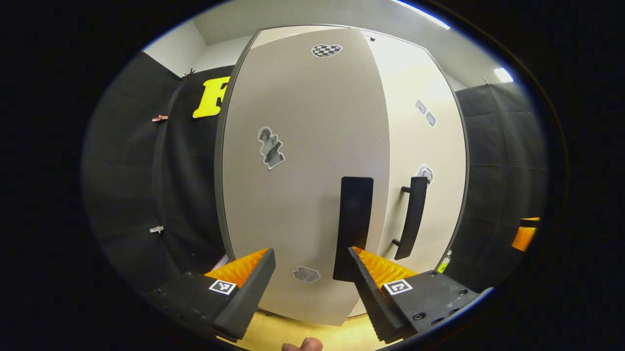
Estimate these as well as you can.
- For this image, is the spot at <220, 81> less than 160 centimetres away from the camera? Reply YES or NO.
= YES
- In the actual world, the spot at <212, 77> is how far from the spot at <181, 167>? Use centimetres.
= 65
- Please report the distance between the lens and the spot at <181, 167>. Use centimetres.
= 63
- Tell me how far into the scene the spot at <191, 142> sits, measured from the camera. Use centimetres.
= 64
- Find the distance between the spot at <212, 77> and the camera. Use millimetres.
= 623
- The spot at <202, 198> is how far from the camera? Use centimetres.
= 67
